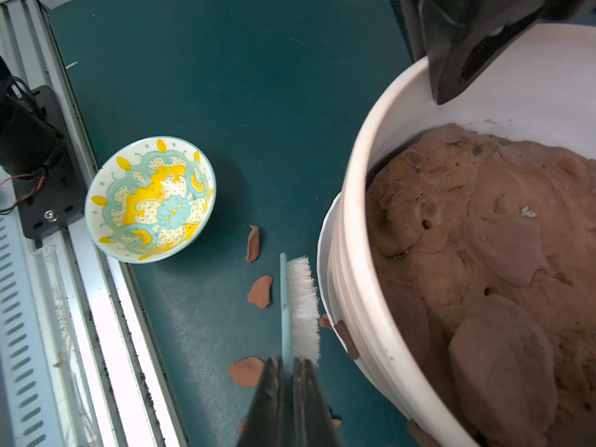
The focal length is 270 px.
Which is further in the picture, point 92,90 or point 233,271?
point 92,90

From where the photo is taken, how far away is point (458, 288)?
0.525 feet

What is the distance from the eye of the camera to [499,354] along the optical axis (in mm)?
137

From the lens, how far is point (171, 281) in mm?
282

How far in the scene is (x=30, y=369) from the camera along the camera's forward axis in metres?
0.252

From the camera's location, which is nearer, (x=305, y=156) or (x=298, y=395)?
(x=298, y=395)

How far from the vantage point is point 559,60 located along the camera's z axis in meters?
0.163

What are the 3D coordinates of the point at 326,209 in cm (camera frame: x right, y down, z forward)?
(3.1, -1.5, 30.8)

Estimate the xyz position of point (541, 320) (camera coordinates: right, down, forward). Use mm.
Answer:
(129, 48, 153)

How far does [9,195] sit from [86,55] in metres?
0.228

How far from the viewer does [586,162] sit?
18.5 centimetres

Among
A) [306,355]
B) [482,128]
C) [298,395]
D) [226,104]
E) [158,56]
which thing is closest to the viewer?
[298,395]

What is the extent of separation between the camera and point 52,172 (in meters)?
0.314

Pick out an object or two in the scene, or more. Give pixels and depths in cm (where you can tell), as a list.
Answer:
- ceramic pot [360, 162]: 11.9 cm
- brush [300, 304]

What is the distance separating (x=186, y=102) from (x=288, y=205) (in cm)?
20.4

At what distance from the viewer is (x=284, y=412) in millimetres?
69

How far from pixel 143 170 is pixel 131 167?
0.012 meters

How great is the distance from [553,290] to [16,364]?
449 mm
